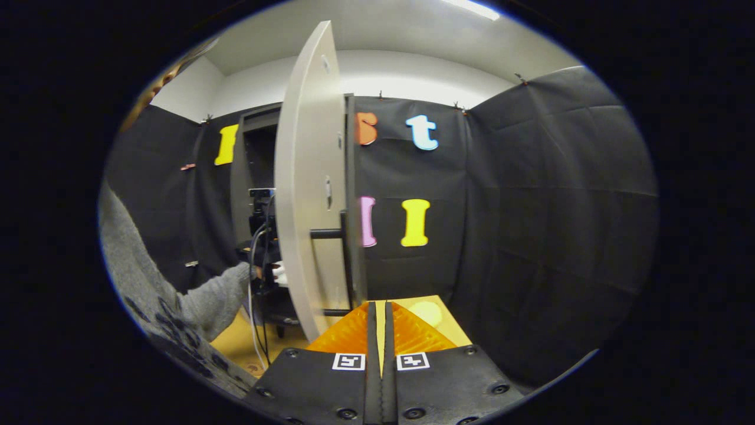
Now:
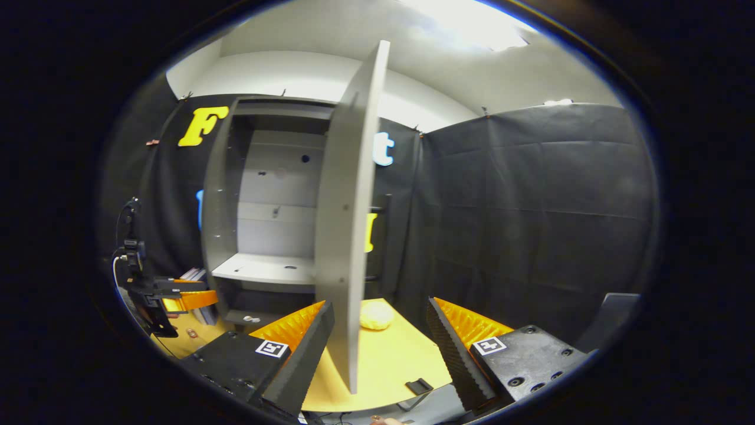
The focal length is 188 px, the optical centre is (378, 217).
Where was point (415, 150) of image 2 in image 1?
[461, 129]
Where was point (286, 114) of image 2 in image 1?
hidden
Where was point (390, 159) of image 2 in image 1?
[435, 142]
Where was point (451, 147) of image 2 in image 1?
[497, 120]
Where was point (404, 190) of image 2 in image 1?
[457, 174]
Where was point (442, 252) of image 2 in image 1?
[503, 243]
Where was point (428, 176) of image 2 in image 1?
[481, 156]
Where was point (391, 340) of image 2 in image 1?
hidden
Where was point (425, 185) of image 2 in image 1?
[479, 167]
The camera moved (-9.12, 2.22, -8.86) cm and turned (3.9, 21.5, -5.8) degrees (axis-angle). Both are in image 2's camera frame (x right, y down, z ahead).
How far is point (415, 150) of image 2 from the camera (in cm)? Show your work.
Same point in image 1: (461, 129)
Lens distortion: too large to triangulate
Depth by eye ≈ 127.9 cm
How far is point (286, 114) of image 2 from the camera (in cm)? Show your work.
Same point in image 1: hidden, so can't triangulate
Depth by eye ≈ 45.7 cm
